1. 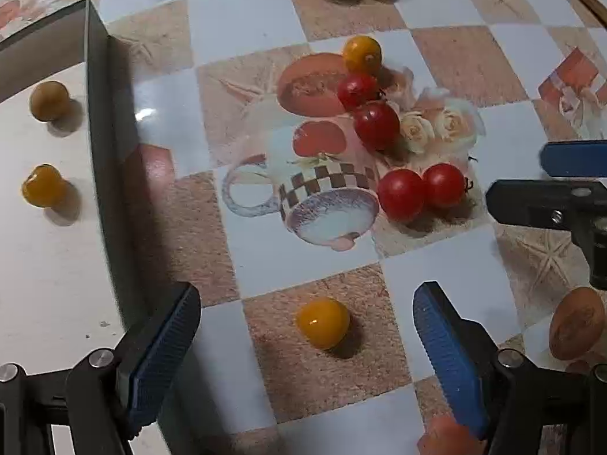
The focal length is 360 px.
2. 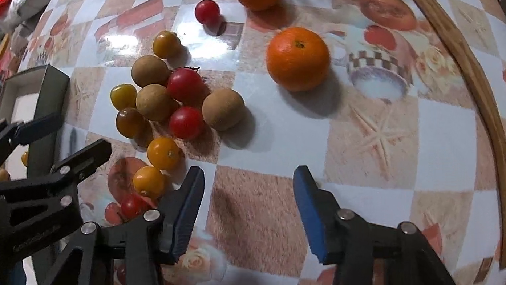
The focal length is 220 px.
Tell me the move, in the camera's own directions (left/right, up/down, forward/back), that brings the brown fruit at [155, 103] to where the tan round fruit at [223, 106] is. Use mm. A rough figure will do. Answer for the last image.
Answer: 46 right, 3 down, 9 back
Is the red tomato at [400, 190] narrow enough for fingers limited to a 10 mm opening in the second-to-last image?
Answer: No.
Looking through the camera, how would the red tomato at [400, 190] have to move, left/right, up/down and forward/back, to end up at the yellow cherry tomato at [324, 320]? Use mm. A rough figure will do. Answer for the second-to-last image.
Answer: 35 left, 52 down, 17 back
